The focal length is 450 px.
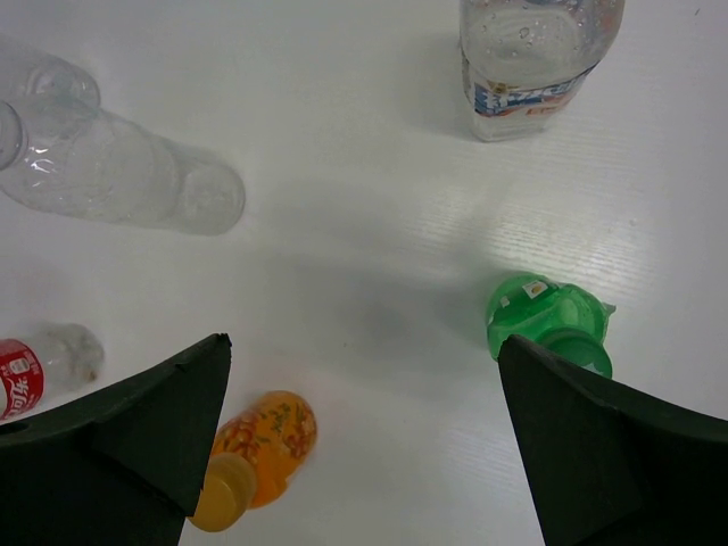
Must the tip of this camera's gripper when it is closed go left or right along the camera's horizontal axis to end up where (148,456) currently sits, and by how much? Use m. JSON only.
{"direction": "left", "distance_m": 0.044}

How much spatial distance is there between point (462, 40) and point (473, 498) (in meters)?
0.323

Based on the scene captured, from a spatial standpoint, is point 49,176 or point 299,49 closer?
point 49,176

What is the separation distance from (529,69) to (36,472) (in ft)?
0.667

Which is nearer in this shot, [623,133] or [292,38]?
[623,133]

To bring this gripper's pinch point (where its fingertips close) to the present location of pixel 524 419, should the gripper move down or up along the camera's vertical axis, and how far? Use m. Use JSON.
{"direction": "down", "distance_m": 0.018}

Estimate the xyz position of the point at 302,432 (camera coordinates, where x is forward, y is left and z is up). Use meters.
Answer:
(0.351, 0.055, -0.121)

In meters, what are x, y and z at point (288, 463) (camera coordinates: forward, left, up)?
(0.324, 0.061, -0.134)

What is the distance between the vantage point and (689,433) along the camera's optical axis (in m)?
0.066

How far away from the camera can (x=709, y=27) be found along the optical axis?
293 millimetres

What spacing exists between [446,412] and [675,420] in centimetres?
28.7

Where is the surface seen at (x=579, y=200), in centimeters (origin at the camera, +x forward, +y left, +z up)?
(31.8, -14.8, 5.6)

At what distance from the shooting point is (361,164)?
1.144 ft

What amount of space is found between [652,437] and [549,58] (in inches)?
6.36

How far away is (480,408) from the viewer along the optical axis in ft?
1.133

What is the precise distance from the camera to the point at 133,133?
24.6 cm

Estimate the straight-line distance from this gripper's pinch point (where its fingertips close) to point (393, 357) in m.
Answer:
0.212

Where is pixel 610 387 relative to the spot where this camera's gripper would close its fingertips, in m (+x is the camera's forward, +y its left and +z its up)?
(-0.053, -0.054, -0.002)

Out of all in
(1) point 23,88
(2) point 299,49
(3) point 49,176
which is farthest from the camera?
(1) point 23,88

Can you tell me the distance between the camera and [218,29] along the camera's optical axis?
36.4 cm

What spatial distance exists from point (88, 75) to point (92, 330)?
0.753ft

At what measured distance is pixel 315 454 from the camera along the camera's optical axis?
37.7 cm

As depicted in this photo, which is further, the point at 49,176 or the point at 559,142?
the point at 559,142

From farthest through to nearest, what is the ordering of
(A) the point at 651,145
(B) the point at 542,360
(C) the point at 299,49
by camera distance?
(C) the point at 299,49 → (A) the point at 651,145 → (B) the point at 542,360

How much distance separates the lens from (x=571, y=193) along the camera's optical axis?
1.046 feet

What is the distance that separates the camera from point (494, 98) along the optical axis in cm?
22.3

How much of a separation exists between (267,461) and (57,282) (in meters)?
0.281
